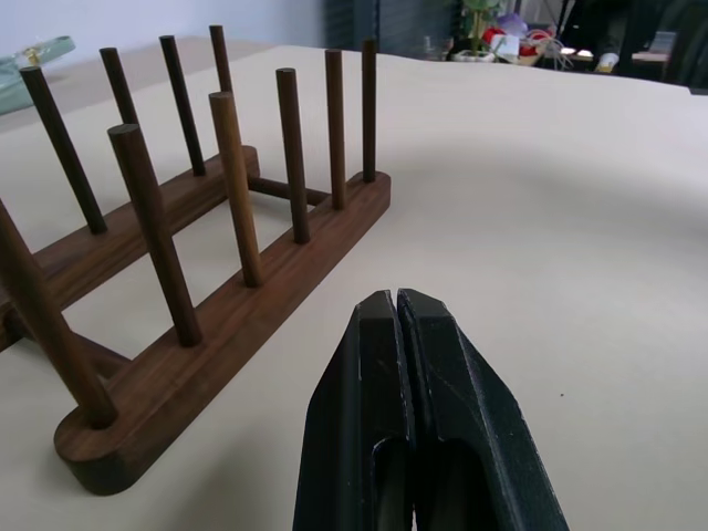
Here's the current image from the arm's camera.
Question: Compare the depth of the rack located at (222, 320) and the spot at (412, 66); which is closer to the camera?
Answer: rack located at (222, 320)

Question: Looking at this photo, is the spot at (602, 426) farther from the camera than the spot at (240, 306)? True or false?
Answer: false

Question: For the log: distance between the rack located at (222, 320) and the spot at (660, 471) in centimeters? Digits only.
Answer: 15.1

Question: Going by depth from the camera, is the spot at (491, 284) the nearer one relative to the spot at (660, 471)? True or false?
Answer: false

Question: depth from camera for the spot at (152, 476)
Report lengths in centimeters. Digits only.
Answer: 13.2

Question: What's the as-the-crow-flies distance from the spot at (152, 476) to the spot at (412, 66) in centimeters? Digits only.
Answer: 53.8

